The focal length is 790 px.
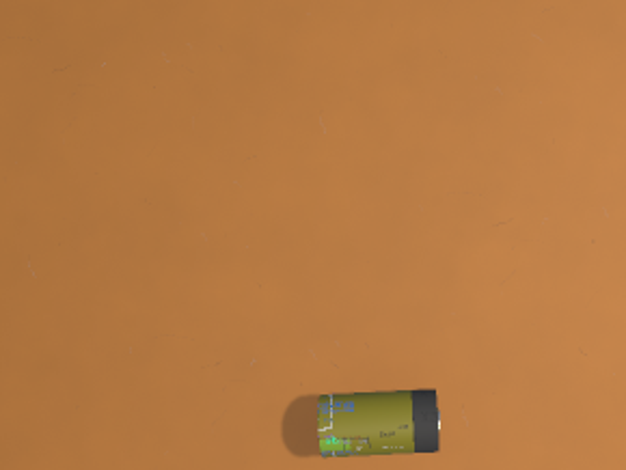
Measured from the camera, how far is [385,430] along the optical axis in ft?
1.269

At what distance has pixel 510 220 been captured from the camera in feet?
1.368

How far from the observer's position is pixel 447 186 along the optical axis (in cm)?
42.2

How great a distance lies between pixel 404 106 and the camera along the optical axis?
42.7 centimetres

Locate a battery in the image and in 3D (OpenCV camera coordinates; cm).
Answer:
[378, 423], at (3.3, 9.5, 38.8)

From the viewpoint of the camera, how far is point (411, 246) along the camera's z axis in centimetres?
42.3
